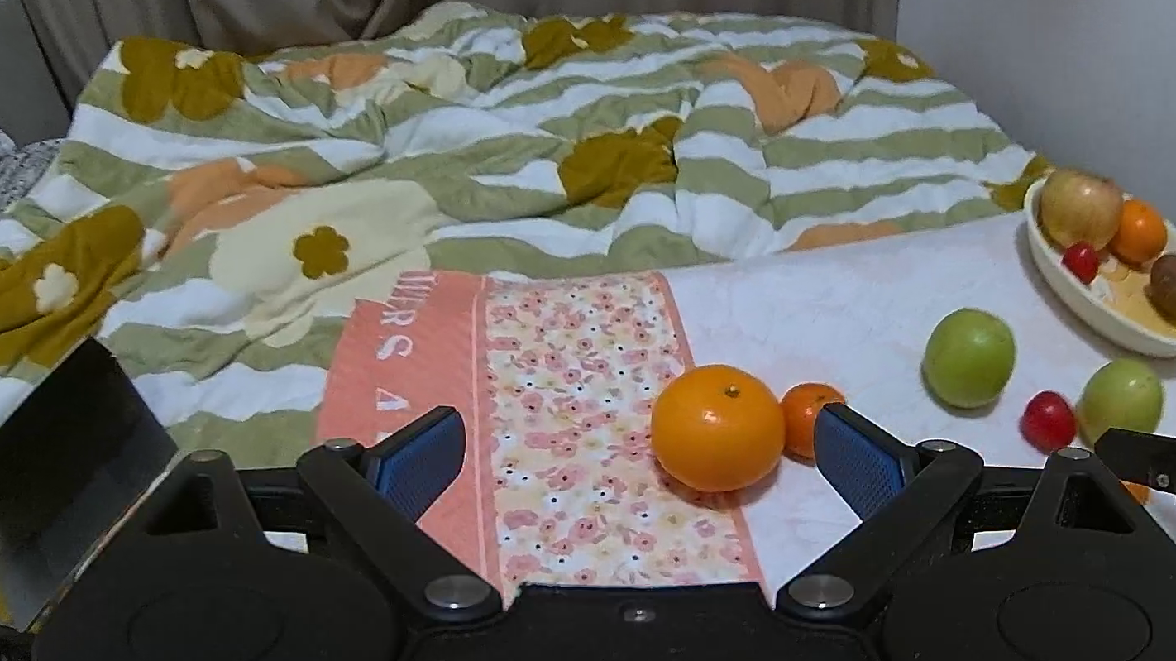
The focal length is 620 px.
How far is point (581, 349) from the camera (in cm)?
33.4
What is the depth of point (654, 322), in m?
0.350
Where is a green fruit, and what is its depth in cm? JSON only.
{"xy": [968, 363], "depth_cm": 28.5}
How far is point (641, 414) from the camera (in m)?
0.302
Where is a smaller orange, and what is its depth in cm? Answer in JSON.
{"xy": [1143, 232], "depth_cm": 37.5}
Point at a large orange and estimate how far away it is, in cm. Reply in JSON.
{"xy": [715, 430], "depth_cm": 24.8}
